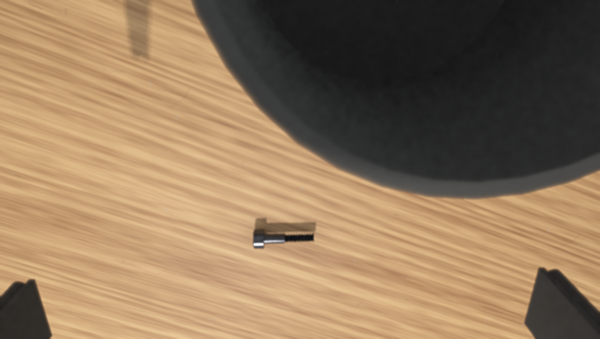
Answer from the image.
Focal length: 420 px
The range from the camera to the bolt at pixel (277, 238) is 6 inches.
Between the spot at (82, 311) and the spot at (190, 152), the one that comes first in depth is the spot at (190, 152).
The image puts the spot at (359, 73) at a depth of 6 inches.
Weighing the spot at (478, 106) against the spot at (223, 283) for camera distance, the nearer is the spot at (478, 106).
The bolt at pixel (277, 238) and the spot at (82, 311) sit about 4 inches from each other.
